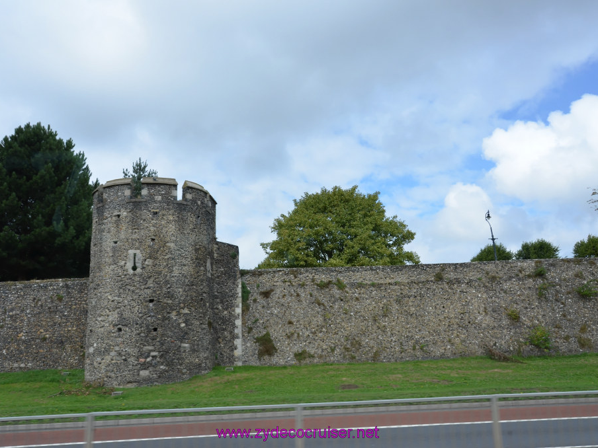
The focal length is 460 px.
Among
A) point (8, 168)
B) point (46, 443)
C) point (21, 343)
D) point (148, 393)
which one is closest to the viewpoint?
point (46, 443)

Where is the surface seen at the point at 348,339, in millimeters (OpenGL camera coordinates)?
(2406, -5598, -22240)

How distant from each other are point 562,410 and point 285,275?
17.1m

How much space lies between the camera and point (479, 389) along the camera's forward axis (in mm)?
14594

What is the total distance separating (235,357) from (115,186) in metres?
9.39

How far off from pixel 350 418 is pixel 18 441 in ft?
15.0

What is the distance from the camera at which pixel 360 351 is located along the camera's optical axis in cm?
2210

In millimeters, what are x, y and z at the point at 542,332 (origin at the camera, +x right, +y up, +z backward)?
(11679, -5186, -22142)

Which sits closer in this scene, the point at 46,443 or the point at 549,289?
the point at 46,443

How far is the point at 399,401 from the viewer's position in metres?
6.53

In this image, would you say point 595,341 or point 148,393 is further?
point 595,341

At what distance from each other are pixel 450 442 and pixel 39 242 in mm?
27935

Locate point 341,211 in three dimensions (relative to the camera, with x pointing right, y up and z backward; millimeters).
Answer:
(3646, 1096, -39448)

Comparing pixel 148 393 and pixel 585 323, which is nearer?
pixel 148 393

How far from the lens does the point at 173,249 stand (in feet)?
62.8

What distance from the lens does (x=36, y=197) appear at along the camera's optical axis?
29.7m

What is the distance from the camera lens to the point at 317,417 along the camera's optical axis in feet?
21.2

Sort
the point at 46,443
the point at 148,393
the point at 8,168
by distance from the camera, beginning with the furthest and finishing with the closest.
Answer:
the point at 8,168 > the point at 148,393 > the point at 46,443

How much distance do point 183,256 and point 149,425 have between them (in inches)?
533

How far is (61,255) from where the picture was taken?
28.9m

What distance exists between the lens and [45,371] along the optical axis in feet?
66.8

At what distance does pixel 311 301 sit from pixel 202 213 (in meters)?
6.94

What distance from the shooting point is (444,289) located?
2321 centimetres
